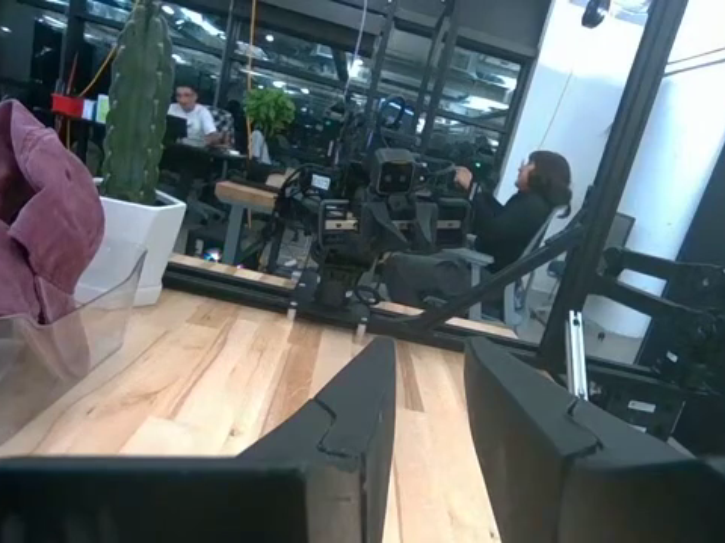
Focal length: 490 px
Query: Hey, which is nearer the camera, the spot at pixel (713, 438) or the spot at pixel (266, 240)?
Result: the spot at pixel (713, 438)
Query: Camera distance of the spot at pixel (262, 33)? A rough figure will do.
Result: roughly 171 inches
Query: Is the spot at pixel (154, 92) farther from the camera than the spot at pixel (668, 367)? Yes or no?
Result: no
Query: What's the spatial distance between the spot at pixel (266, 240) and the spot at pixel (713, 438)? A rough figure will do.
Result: roughly 103 inches
